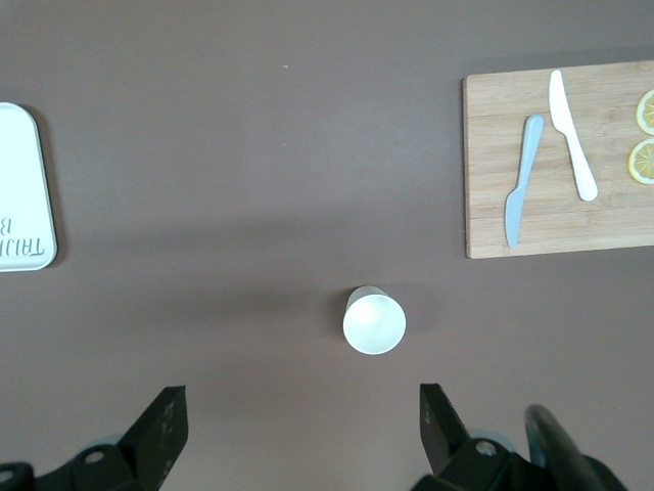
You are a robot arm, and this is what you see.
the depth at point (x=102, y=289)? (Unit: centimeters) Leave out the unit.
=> 55.5
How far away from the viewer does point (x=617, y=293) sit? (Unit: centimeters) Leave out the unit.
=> 56.3
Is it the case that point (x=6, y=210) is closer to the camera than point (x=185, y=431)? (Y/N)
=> N
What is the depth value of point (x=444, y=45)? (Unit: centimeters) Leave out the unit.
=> 50.6
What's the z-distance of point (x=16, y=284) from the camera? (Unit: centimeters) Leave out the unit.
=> 55.3
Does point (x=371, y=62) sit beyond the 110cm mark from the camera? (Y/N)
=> N
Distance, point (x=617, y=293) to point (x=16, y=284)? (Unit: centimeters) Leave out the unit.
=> 85.6
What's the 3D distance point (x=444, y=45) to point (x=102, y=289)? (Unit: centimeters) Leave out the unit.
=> 57.0
